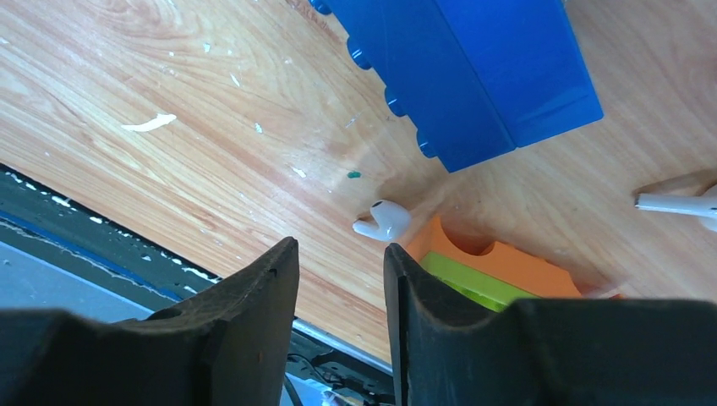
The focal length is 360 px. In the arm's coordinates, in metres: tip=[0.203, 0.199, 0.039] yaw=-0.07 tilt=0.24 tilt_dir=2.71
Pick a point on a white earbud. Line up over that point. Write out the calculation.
White earbud: at (391, 216)
Going straight down, the gripper lands at: (355, 200)
Error right in the image ≈ 0.018 m
Error up in the image ≈ -0.001 m
Image right, in the arm's axes = (cos(yaw), sin(yaw)) = (cos(-0.07), sin(-0.07)) = (0.998, -0.070)
Image up, in the arm's axes = (-sin(yaw), cos(yaw)) = (0.070, 0.998)
Move = error right × image right + error up × image up = 0.018 × (0.998, -0.070) + (-0.001) × (0.070, 0.998) = (0.018, -0.002) m
Target = tip + move = (0.203, 0.199) + (0.018, -0.002) = (0.221, 0.197) m
Length of the move = √(0.018² + (-0.002)²) = 0.018 m
Lined up before moving (within 0.02 m)? 0.018 < 0.02, so yes
